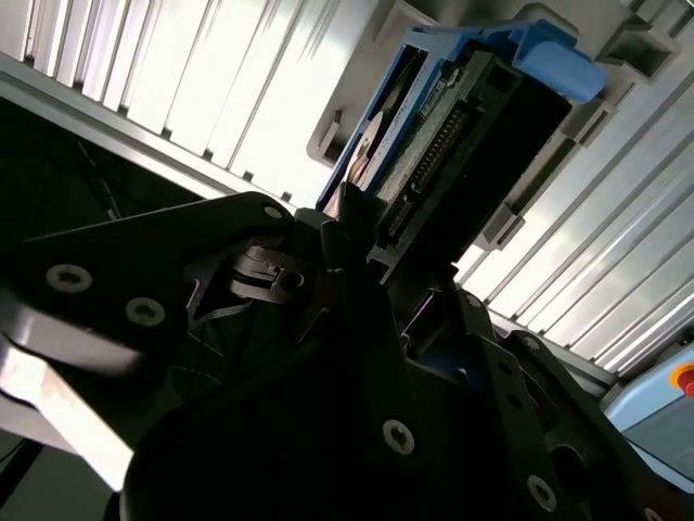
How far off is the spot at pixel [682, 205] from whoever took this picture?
That's 402 millimeters.
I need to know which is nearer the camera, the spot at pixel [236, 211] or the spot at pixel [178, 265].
The spot at pixel [178, 265] is closer to the camera.
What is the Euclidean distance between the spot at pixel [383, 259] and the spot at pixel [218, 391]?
It's about 72 millimeters.
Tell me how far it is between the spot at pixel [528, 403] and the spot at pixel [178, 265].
76 millimeters
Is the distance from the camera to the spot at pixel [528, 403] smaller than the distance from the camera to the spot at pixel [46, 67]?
yes
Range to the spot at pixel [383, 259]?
Looks like 130 millimeters.
